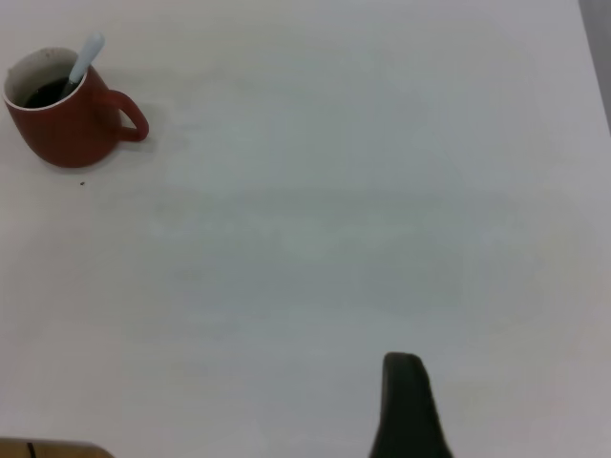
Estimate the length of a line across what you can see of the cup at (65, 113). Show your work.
True size ≈ 9.4 cm
Endpoints: (31, 148), (101, 78)
Apparent size = √((101 − 31)² + (148 − 78)²) = 99 px
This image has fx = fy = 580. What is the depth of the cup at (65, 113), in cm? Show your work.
Distance from the camera = focal length × true size ÷ apparent size = 580 × 9.4 ÷ 99 = 55.1 cm
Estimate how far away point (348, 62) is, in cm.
63.5
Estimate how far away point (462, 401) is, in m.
0.458
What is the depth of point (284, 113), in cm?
60.2
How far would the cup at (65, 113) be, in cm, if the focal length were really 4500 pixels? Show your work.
Distance from the camera = focal length × true size ÷ apparent size = 4500 × 9.4 ÷ 99 = 427.3 cm
